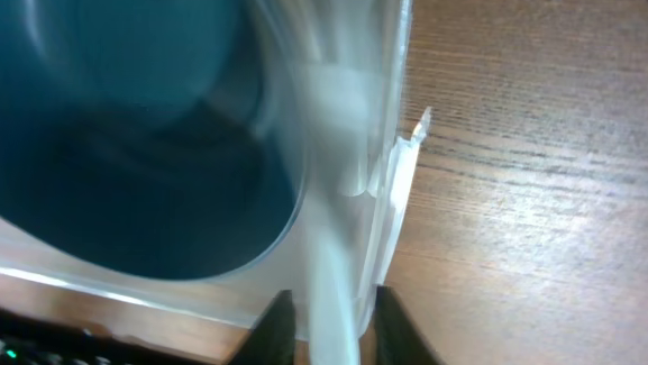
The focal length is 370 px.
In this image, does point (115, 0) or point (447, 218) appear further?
point (447, 218)

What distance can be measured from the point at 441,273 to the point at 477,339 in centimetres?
8.4

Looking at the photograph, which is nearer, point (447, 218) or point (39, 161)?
point (39, 161)

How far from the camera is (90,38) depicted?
182 mm

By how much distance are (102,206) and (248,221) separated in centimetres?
7.8

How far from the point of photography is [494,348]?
0.983 feet

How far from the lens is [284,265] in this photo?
29.2 centimetres

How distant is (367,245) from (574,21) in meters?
0.172

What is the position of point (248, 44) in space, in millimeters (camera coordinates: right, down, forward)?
(-37, -67, 176)

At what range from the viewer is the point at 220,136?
8.03 inches

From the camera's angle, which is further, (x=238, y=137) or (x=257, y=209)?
(x=238, y=137)

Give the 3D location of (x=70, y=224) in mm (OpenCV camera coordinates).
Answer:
(-124, 20, 176)

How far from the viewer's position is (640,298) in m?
0.234

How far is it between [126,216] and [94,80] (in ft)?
0.248

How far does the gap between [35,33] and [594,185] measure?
0.970ft

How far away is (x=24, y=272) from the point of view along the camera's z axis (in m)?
0.402

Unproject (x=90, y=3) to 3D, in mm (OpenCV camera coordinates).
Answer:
(-113, -86, 172)

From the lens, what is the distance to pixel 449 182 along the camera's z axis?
214 millimetres

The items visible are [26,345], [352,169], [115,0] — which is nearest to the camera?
[115,0]

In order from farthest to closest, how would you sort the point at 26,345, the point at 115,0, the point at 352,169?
the point at 26,345
the point at 352,169
the point at 115,0

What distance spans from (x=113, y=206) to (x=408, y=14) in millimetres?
174

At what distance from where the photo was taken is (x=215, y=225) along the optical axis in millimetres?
183

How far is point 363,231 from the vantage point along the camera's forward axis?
9.86 inches
